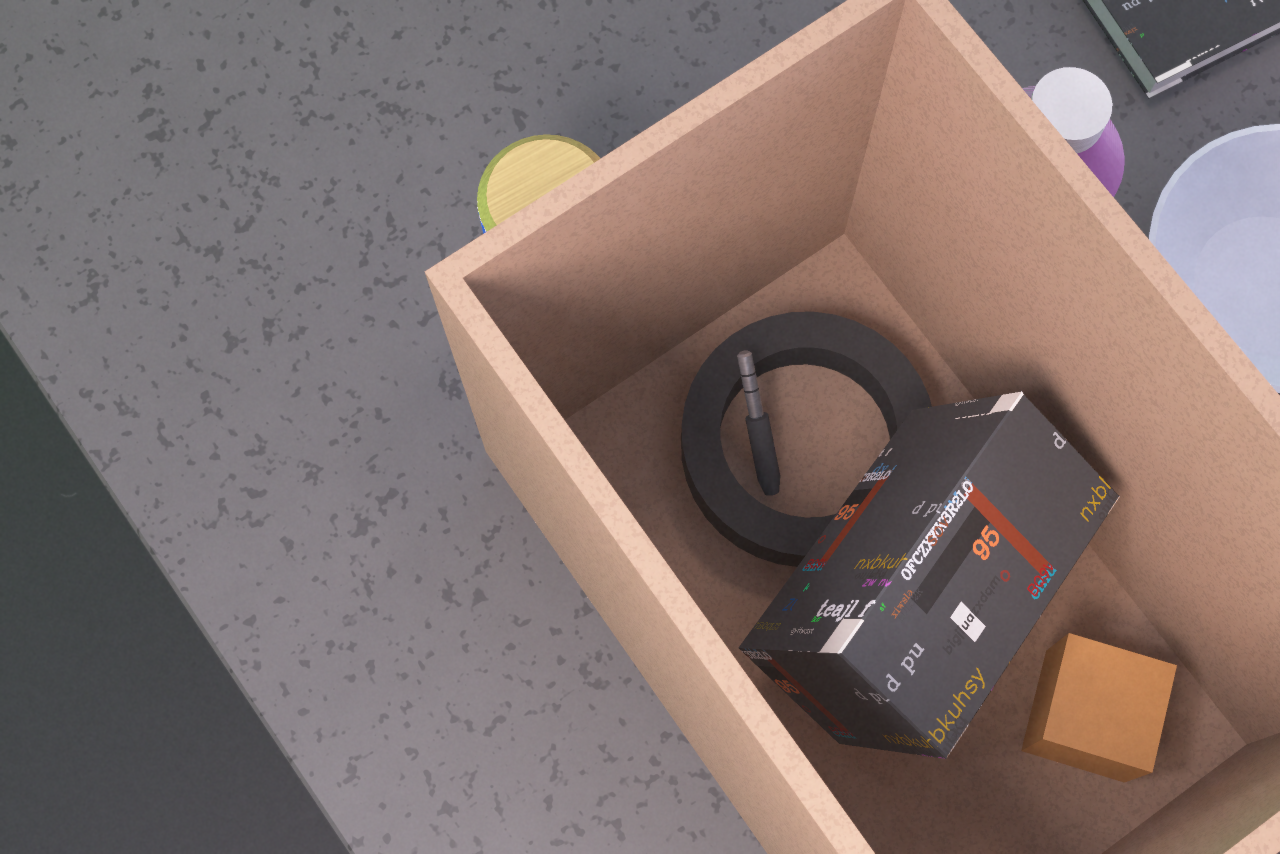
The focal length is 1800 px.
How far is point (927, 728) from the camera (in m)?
0.645
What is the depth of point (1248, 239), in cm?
82.0
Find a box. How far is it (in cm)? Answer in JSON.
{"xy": [932, 575], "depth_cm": 65.2}
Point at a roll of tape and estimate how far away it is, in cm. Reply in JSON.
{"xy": [769, 353], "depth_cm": 78.2}
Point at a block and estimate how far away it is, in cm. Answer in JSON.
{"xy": [1099, 708], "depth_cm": 71.8}
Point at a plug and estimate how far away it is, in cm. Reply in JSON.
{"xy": [759, 429], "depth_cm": 77.0}
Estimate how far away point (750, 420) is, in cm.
77.1
